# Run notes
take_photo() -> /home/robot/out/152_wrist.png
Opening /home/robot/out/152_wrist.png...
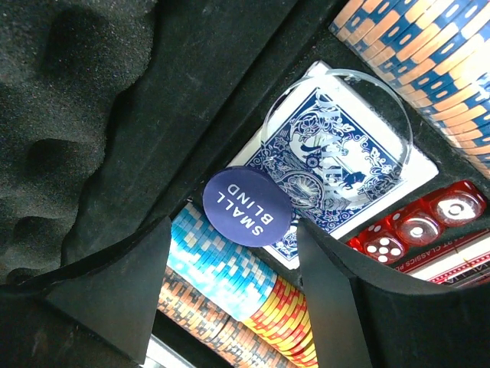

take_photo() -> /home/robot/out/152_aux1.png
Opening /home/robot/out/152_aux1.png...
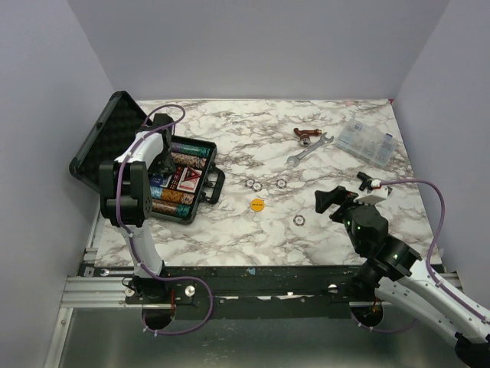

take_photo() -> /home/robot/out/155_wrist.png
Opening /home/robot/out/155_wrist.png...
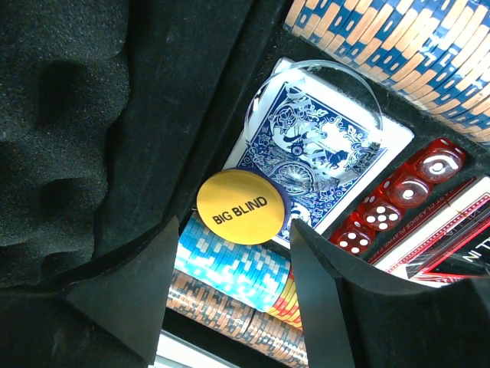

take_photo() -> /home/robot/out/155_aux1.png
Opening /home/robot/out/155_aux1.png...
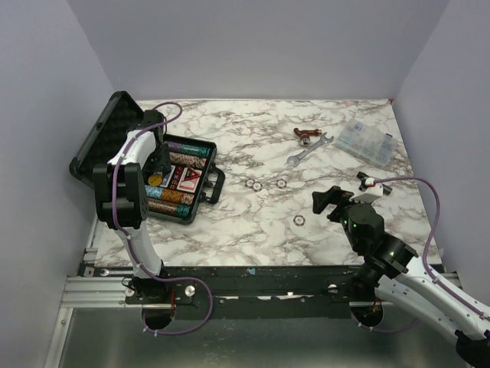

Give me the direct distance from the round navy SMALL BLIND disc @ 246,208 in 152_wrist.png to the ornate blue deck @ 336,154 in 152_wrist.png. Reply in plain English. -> Straight-line distance, the round navy SMALL BLIND disc @ 246,208 in 152_wrist.png to the ornate blue deck @ 336,154 in 152_wrist.png: 5.4 centimetres.
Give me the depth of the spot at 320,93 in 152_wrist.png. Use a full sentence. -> The distance from the camera to the spot at 320,93 in 152_wrist.png is 11.2 centimetres.
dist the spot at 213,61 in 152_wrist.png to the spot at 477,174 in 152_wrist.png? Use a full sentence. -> Between the spot at 213,61 in 152_wrist.png and the spot at 477,174 in 152_wrist.png, the distance is 10.7 centimetres.
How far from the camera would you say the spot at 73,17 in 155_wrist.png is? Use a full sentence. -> The spot at 73,17 in 155_wrist.png lies at roughly 7.6 centimetres from the camera.
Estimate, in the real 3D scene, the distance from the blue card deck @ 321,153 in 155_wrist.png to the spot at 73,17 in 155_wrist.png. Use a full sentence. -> The real-world distance between the blue card deck @ 321,153 in 155_wrist.png and the spot at 73,17 in 155_wrist.png is approximately 10.2 centimetres.
